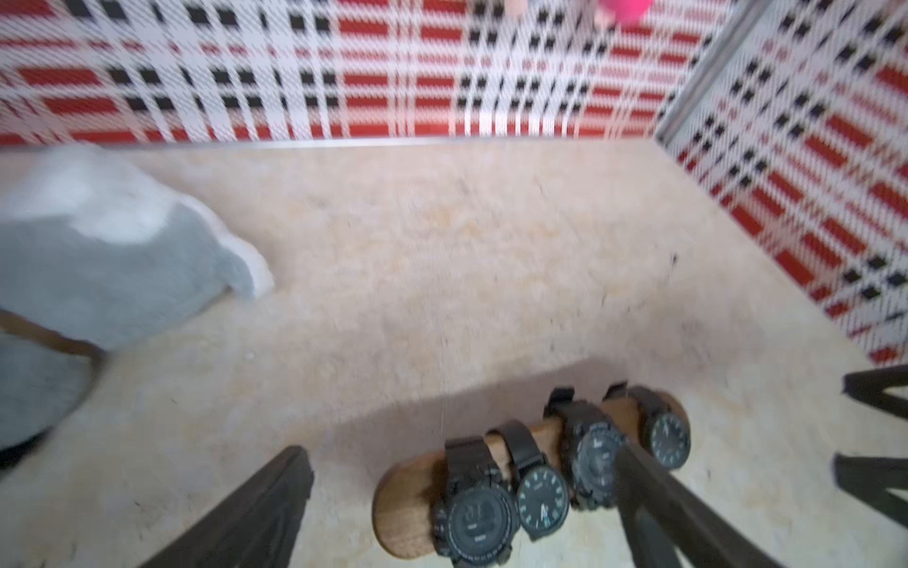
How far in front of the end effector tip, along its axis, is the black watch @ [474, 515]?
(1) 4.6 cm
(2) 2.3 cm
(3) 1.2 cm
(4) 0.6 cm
(1) 4.6 cm
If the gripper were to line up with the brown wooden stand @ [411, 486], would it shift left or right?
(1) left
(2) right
(1) left
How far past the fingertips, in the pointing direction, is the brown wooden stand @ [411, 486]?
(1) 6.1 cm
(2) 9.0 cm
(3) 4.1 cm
(1) 6.1 cm
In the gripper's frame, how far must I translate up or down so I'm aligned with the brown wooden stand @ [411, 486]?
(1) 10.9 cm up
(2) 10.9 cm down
(2) 10.9 cm down
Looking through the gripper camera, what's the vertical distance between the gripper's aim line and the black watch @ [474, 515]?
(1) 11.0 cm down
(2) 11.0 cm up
(1) 11.0 cm down
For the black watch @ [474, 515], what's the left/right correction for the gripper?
0.9 cm to the right
